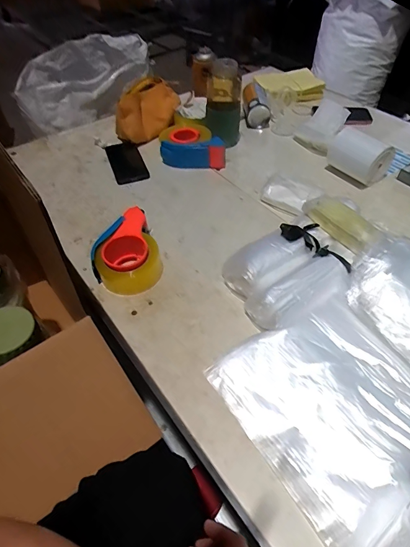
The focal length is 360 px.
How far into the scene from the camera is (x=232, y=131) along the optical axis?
937 mm

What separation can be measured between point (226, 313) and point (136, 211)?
258 mm

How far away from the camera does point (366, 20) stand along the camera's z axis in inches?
70.97

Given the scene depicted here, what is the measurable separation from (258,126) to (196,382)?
754 millimetres

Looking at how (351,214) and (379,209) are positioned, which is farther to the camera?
(379,209)

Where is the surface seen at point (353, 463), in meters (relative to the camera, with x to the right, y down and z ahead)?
(0.176, 0.225, 0.423)

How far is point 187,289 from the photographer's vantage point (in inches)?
24.51

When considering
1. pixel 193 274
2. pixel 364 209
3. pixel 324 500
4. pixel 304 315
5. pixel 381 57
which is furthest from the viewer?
pixel 381 57

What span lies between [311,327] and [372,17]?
1.959m

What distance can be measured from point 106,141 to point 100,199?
0.231 metres

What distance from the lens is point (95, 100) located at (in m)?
1.015

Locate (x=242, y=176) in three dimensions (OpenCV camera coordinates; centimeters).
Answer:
(9.1, -23.8, 87.9)

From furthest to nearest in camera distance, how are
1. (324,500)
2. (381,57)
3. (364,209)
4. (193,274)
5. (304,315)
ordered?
1. (381,57)
2. (364,209)
3. (193,274)
4. (304,315)
5. (324,500)

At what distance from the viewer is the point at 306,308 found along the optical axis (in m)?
0.548

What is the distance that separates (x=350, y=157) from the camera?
85.4cm

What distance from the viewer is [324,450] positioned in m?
0.437

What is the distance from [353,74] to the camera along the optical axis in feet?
6.345

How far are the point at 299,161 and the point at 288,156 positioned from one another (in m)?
0.041

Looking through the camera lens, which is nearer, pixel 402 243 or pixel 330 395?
pixel 330 395

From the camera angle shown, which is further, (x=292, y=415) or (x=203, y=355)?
(x=203, y=355)

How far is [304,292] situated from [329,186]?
1.194ft

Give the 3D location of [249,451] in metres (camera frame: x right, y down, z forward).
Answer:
(0.056, 0.225, 0.451)

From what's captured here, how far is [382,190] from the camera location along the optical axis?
81.2 centimetres
